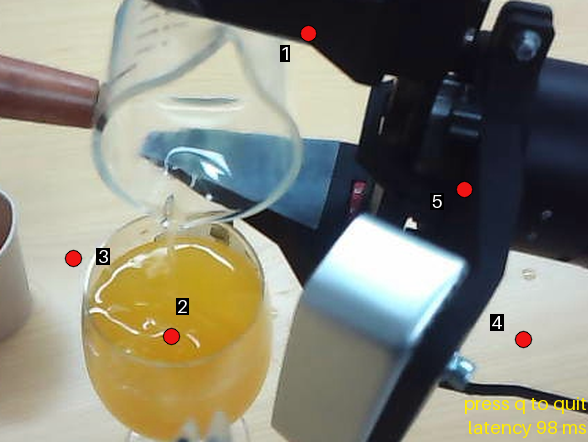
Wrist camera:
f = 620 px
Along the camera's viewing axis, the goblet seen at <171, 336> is 8.8 inches out.
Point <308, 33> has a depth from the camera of 6.1 inches.
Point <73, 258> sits 17.7 inches from the camera.
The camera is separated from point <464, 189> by 6.0 inches.
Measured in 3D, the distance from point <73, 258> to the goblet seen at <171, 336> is 10.1 inches.
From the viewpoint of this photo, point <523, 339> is 17.9 inches away.
